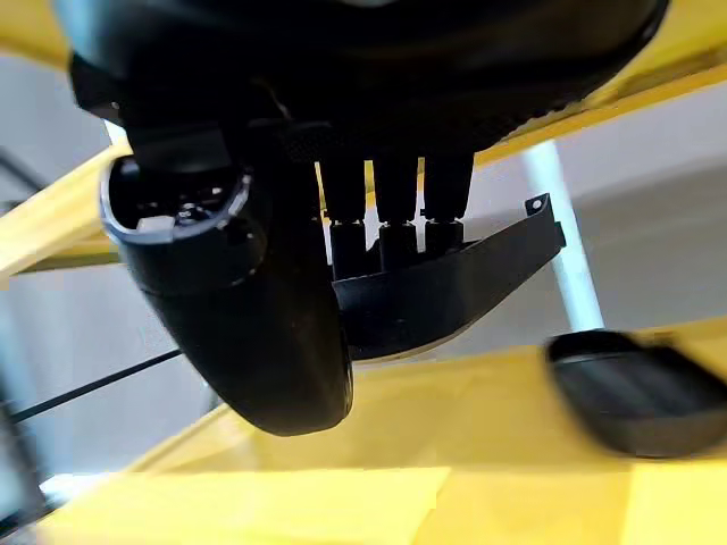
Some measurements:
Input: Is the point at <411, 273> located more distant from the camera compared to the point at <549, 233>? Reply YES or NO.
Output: NO
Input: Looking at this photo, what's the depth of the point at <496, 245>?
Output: Depth: 5.5 inches.
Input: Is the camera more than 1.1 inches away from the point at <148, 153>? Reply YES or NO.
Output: YES
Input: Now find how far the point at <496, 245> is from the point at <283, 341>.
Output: They're about 4.2 inches apart.
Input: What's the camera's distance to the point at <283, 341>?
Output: It's roughly 2.6 inches from the lens.
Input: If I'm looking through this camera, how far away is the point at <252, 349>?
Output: Roughly 2.5 inches from the viewpoint.
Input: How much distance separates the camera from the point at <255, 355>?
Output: Somewhere near 2.6 inches.
